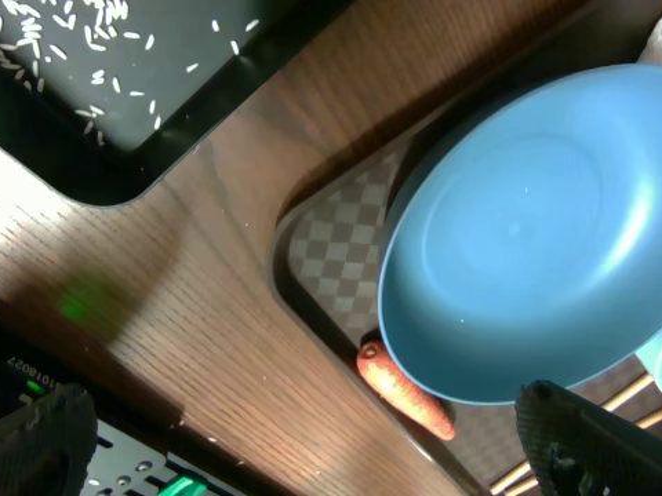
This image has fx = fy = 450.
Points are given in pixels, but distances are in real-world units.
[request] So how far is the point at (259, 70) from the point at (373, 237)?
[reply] About 11.5cm.
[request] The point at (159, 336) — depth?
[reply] 27.0cm, roughly.
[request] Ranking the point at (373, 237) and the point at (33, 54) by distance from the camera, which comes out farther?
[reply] The point at (373, 237).
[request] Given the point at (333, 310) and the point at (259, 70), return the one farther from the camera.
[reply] The more distant is the point at (333, 310).
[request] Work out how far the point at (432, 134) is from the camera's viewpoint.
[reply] Roughly 24.2cm from the viewpoint.
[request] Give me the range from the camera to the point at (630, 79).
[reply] I'd say 21.7cm.
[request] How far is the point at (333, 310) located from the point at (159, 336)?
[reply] Estimated: 10.9cm.
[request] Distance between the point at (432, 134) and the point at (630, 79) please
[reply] It's about 9.2cm.
